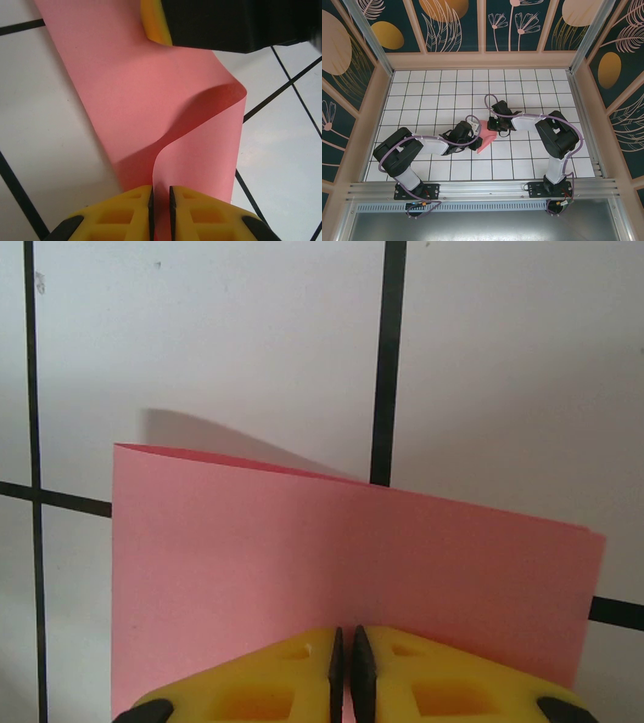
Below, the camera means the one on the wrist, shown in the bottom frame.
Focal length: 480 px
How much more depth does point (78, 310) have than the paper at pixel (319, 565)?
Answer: 2.9 cm
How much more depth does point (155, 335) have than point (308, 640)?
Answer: 2.5 cm
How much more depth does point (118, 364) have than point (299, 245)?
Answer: 2.5 cm
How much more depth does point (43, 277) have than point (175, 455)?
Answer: 2.3 cm
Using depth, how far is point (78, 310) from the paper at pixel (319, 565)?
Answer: 8.7 cm
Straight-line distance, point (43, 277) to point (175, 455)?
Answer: 6.6 cm
